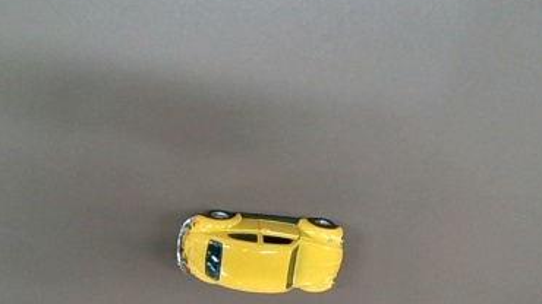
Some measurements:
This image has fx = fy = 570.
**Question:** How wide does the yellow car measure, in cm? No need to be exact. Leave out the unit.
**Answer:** 5

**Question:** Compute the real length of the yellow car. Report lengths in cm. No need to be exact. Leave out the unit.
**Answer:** 11

